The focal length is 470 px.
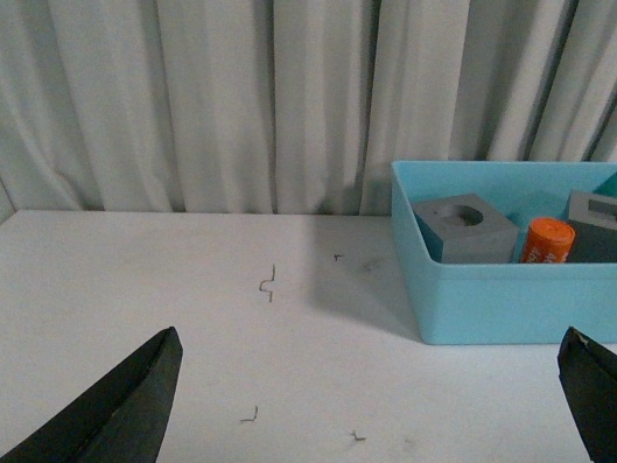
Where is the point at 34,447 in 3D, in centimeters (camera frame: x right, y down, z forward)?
(-3.9, 3.1, 6.7)

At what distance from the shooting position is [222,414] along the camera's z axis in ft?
1.289

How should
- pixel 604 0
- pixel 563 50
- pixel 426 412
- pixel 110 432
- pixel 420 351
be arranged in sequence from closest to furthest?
pixel 110 432, pixel 426 412, pixel 420 351, pixel 604 0, pixel 563 50

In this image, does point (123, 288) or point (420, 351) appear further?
point (123, 288)

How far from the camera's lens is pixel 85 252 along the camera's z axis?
1.957ft

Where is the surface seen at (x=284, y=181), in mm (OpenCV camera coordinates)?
(-34, -70, 653)

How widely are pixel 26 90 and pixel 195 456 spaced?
0.503 m

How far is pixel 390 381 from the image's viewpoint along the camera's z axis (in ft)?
1.382

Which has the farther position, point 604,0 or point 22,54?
point 22,54

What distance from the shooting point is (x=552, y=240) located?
1.476 ft

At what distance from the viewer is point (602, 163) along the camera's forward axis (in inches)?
23.49

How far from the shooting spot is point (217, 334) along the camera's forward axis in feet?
1.560

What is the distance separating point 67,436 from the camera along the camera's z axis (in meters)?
0.069

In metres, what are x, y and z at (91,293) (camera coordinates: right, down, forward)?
(-0.247, 0.070, 0.533)

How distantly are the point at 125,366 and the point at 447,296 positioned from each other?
0.370 metres

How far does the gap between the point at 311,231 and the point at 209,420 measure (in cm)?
31.1

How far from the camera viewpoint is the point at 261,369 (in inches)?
17.13

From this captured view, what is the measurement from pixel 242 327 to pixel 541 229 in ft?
1.061

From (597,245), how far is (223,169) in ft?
1.535

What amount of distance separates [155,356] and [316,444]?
318 mm

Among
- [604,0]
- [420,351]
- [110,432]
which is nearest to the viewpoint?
[110,432]

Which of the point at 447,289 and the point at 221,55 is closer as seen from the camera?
the point at 447,289

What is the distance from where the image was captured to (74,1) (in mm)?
526
